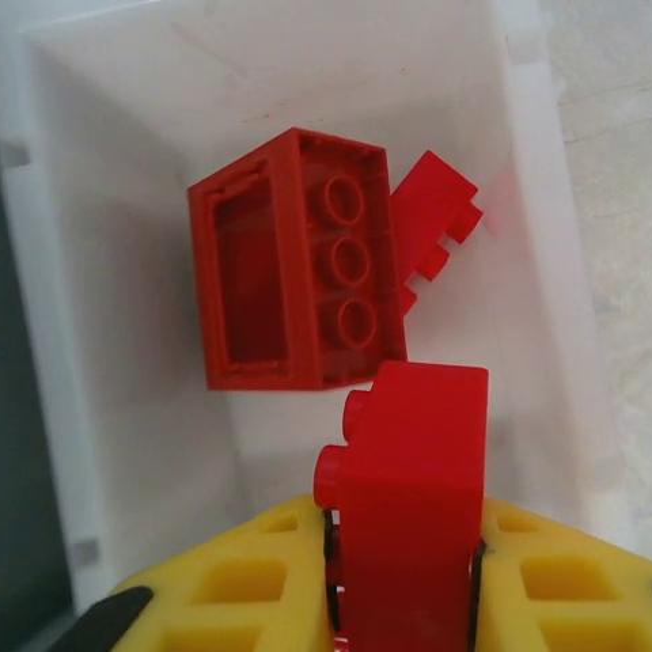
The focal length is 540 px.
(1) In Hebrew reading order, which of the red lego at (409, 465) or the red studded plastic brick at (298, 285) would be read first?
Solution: the red lego
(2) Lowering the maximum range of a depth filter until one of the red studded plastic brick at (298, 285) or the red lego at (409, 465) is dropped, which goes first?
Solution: the red studded plastic brick
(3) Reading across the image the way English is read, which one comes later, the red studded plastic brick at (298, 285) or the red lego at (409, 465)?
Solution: the red lego
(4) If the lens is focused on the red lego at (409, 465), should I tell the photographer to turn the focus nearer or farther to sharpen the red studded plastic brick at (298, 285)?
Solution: farther
